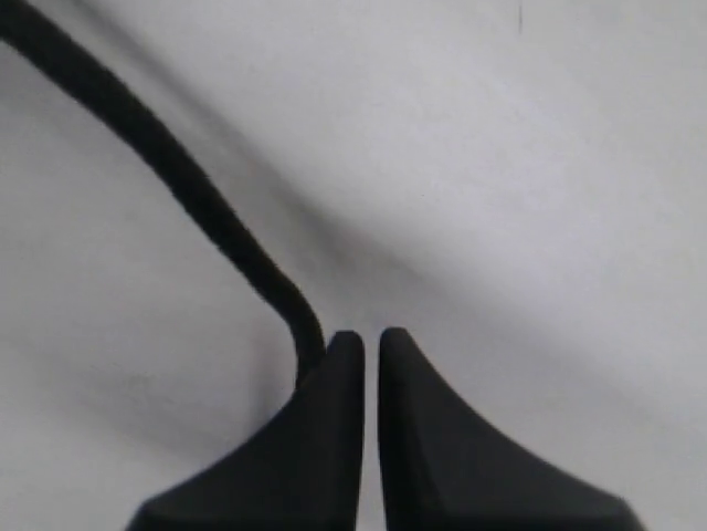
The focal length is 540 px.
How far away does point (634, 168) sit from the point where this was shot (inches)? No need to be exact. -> 6 in
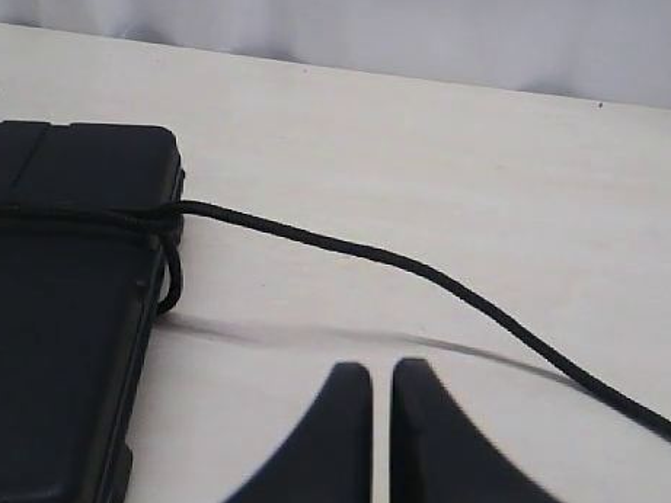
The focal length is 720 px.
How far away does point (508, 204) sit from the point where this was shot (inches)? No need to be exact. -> 21 in
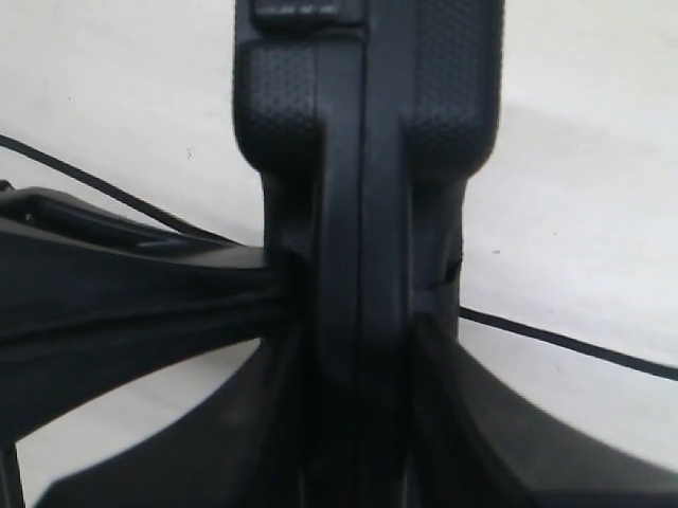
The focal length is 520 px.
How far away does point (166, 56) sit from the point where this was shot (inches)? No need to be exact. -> 14 in
